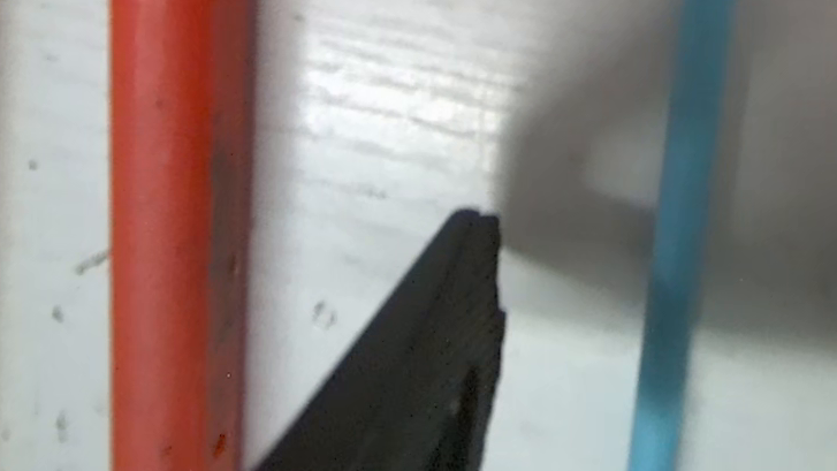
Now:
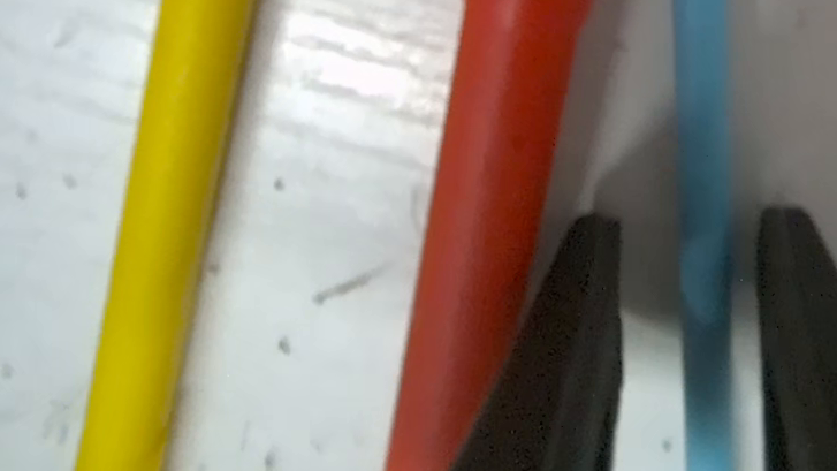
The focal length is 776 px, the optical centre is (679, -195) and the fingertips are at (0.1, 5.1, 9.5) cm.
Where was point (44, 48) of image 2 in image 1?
out of view
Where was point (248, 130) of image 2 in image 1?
out of view
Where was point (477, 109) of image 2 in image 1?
[128, 75]
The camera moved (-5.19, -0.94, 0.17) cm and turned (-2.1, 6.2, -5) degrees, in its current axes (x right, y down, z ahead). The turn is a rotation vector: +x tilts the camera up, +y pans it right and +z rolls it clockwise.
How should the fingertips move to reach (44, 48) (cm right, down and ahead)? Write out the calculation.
In image 1: out of view, so can't triangulate
Depth ≈ 8.8 cm
Right of the camera ≈ -7.3 cm
Down from the camera ≈ 2.6 cm
From the fingertips = (right, down, depth) - fingertips = (-7.3, 2.6, 8.8) - (0.1, 5.1, 9.5) = (-7.4, -2.5, -0.7) cm
Would the fingertips close on that exact spot? no
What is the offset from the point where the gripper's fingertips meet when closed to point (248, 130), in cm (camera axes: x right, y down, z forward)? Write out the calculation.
In image 1: out of view, so can't triangulate
Depth ≈ 9.1 cm
Right of the camera ≈ -5.1 cm
Down from the camera ≈ 3.6 cm
From the fingertips = (right, down, depth) - fingertips = (-5.1, 3.6, 9.1) - (0.1, 5.1, 9.5) = (-5.2, -1.5, -0.4) cm
Would the fingertips close on that exact spot? no
